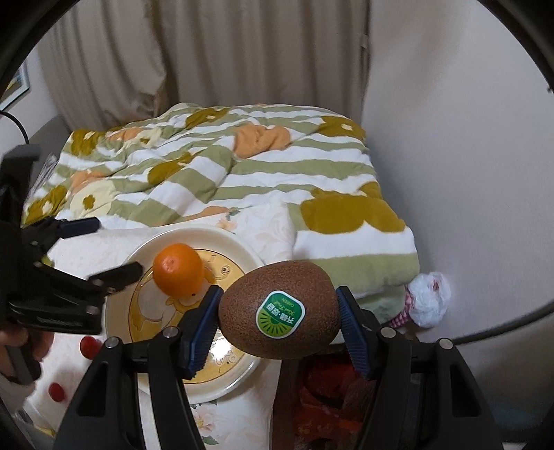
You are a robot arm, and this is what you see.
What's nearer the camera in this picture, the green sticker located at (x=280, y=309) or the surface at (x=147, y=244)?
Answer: The green sticker located at (x=280, y=309).
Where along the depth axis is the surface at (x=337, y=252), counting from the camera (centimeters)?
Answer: 38.2 centimeters.
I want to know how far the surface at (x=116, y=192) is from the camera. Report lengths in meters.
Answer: 0.611 meters.
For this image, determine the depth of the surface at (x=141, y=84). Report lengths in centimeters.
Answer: 79.0 centimeters.
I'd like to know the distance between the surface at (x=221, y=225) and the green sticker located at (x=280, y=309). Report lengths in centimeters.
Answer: 23.4 centimeters.
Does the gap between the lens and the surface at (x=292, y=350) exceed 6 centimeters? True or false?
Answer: True.
